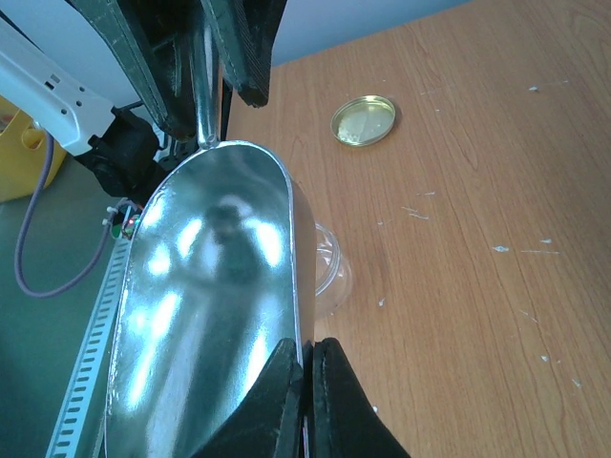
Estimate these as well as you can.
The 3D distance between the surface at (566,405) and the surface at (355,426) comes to 30.4 centimeters.
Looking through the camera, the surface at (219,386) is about 12.4 centimeters away.
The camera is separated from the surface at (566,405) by 27.3 centimeters.
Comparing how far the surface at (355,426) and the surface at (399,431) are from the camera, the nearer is the surface at (355,426).
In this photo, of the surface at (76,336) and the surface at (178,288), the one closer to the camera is the surface at (178,288).
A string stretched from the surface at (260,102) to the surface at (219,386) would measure 9.5 centimeters.
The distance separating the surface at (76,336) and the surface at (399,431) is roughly 41.2 centimeters.
